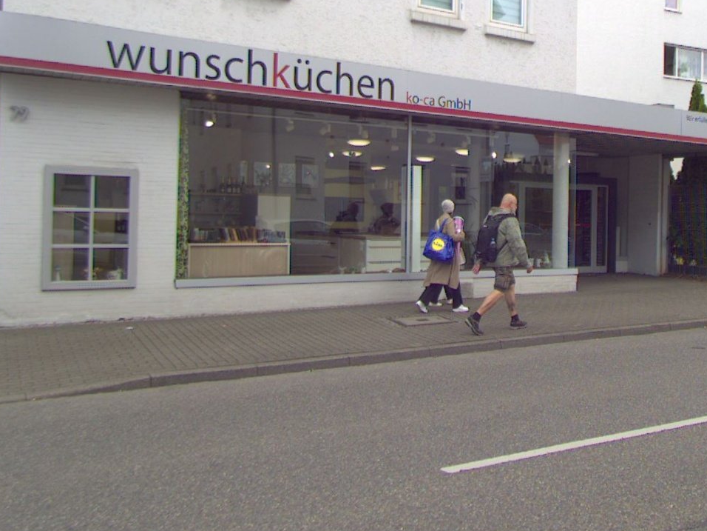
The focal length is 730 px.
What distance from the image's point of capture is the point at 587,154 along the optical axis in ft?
62.3

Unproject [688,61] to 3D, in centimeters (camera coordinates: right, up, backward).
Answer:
(1517, 883, -3071)

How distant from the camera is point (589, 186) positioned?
1722 centimetres

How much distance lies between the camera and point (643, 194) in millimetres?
16940

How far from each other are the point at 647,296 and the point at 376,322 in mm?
5227

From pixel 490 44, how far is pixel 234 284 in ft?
19.0

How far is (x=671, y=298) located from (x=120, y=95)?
904cm

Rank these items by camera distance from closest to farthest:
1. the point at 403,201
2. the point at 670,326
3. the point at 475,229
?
the point at 475,229
the point at 670,326
the point at 403,201

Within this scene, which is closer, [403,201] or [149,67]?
[149,67]

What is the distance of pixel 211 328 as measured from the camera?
30.4ft

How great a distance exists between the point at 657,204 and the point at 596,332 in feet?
28.3

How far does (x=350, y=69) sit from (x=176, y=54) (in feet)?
8.00

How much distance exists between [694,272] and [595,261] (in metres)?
2.48

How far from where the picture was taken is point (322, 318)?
997 cm

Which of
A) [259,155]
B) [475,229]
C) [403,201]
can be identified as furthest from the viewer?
[259,155]

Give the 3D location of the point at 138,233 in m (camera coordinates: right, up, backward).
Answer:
(-2.77, 0.42, -10.09)

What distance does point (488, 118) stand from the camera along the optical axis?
12.1m

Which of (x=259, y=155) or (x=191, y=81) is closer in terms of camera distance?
(x=191, y=81)

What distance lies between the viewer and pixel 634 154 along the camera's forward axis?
17242 millimetres

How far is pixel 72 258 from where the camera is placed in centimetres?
1069

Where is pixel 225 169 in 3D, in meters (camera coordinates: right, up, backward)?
(-2.38, 1.77, -14.28)

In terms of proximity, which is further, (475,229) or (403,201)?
(403,201)

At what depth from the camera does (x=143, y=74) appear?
31.1 feet
